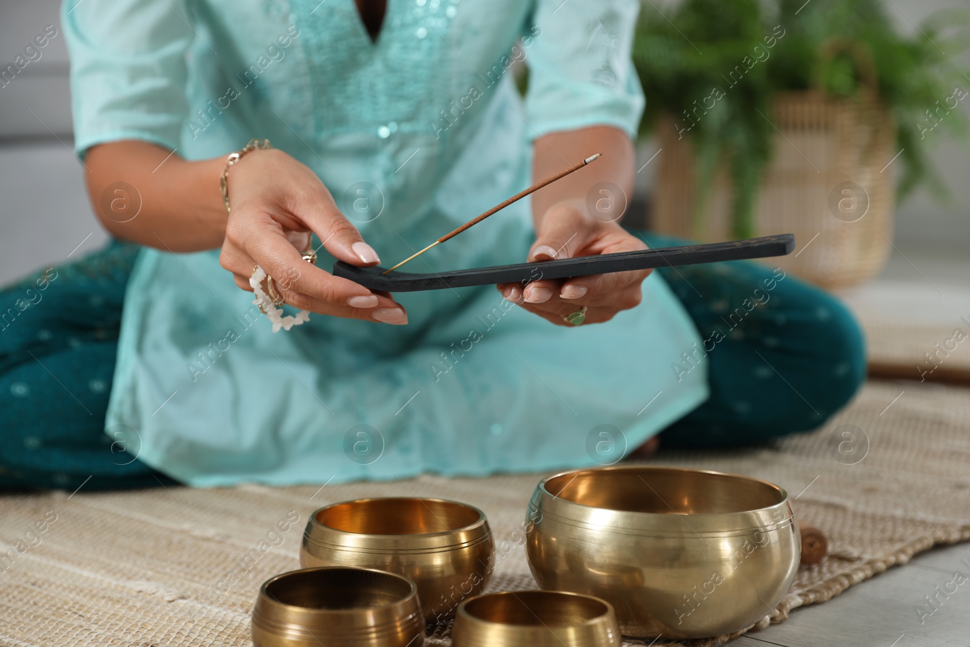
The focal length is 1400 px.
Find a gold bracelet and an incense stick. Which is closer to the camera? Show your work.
Gold bracelet: at (234, 161), depth: about 82.3 cm
Incense stick: at (498, 208), depth: about 72.3 cm
Compare the depths: 72.3 < 82.3
Closer: incense stick
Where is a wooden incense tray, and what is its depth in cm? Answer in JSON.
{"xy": [570, 265], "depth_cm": 70.8}
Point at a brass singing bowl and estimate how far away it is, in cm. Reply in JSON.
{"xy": [665, 545], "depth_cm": 64.9}
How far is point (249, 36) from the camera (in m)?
0.982
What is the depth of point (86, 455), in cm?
99.6
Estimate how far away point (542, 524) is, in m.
0.686
